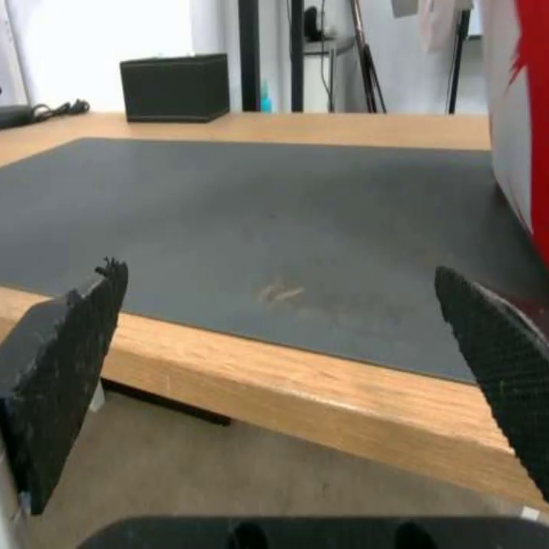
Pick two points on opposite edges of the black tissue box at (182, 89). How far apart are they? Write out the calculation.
Physical size ≈ 22.4 cm
Opposite edges: (123, 93), (228, 86)
Size in pixels = sqrt((228 - 123)^2 + (93 - 86)^2) = 105 px
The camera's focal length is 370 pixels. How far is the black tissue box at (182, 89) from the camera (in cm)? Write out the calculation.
Depth = focal length * physical size / size in pixels = 370 * 22.4 / 105 = 78.9 cm
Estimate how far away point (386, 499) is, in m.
1.01
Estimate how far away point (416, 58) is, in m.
2.60
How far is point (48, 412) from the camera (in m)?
0.08
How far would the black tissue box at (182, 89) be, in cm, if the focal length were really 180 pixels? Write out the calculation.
Depth = focal length * physical size / size in pixels = 180 * 22.4 / 105 = 38.4 cm
